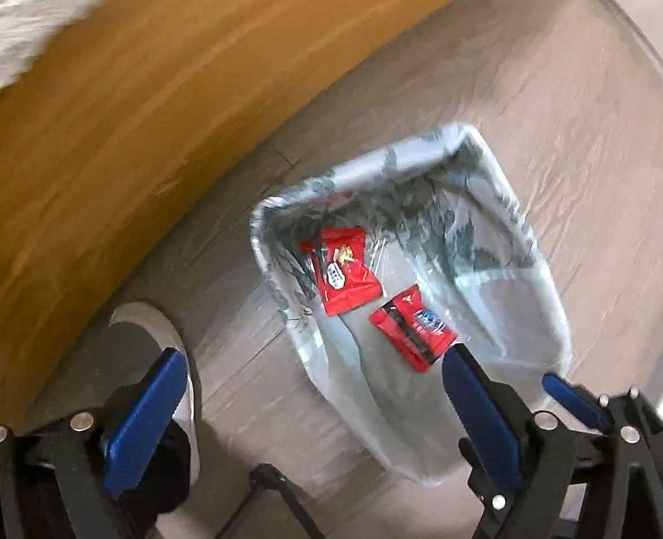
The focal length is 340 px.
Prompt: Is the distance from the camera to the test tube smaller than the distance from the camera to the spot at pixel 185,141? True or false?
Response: not in the image

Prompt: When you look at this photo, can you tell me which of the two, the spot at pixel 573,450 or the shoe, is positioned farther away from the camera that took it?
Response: the shoe

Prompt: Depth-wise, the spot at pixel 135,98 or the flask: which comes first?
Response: flask not found

